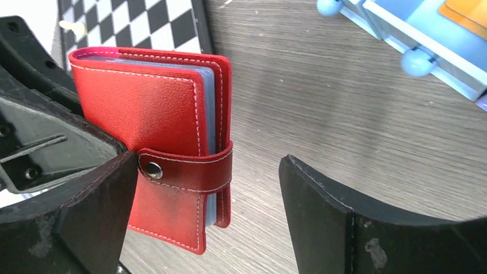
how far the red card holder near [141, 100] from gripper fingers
about 1.8 inches
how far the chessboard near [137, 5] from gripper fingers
about 12.2 inches
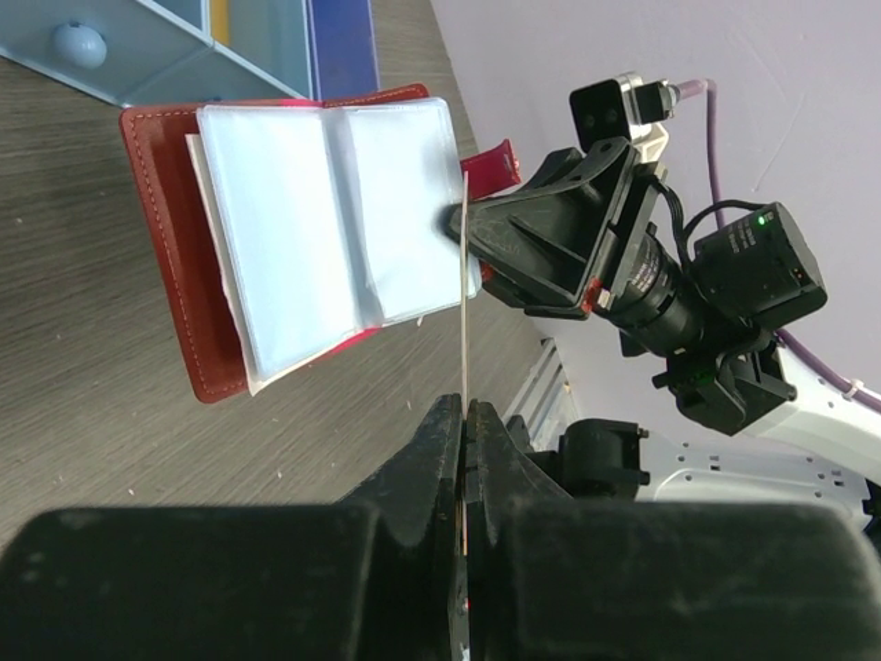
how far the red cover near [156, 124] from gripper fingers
about 5.4 inches
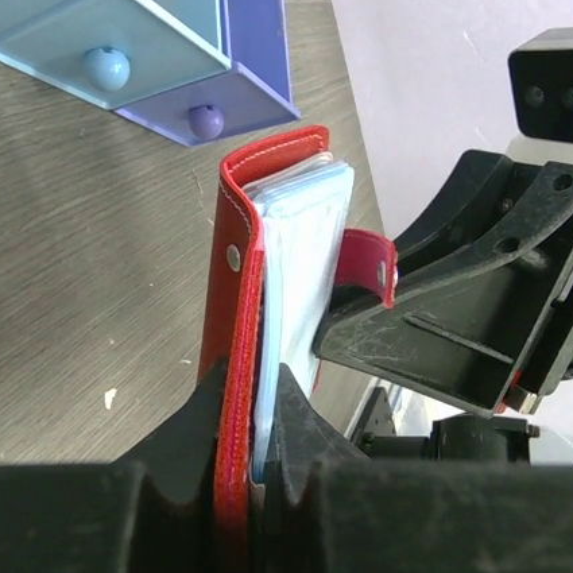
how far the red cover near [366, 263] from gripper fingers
about 2.6 inches
